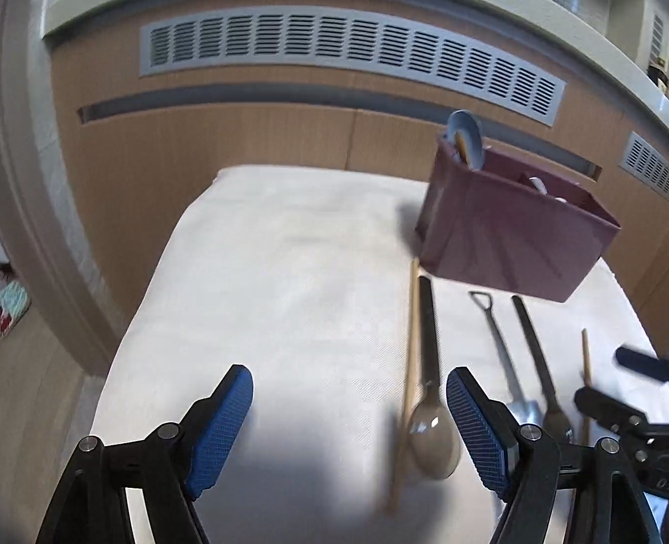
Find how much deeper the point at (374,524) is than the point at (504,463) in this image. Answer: 2.1 in.
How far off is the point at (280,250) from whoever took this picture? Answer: 10.2 in.
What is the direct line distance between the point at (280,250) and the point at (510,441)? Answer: 8.9 in.
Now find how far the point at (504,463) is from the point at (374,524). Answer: 3.8 in.
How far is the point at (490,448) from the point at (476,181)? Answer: 6.8 in.
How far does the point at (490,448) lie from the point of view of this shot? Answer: 2.6 in.
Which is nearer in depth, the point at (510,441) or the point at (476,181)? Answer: The point at (510,441).
